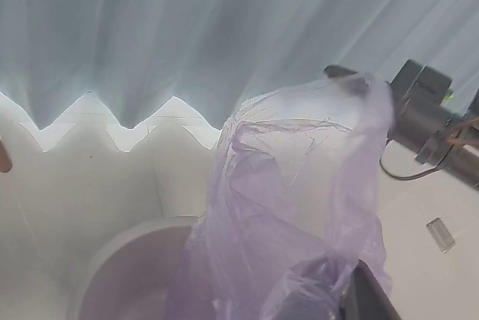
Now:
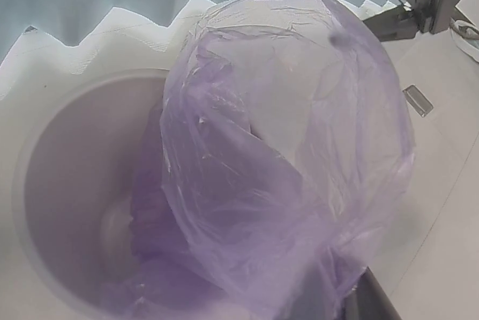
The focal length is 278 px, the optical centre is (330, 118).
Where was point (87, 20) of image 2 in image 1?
[147, 107]
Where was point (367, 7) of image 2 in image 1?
hidden
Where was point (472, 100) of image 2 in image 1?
out of view
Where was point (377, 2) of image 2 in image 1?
hidden
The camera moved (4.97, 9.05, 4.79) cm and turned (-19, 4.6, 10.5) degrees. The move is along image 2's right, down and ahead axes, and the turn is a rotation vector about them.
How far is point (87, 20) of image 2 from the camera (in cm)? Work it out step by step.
In image 1: (147, 107)
Lens distortion: too large to triangulate
Depth ≈ 48.0 cm
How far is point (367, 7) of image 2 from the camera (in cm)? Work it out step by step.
In image 1: hidden, so can't triangulate
Depth ≈ 126.7 cm
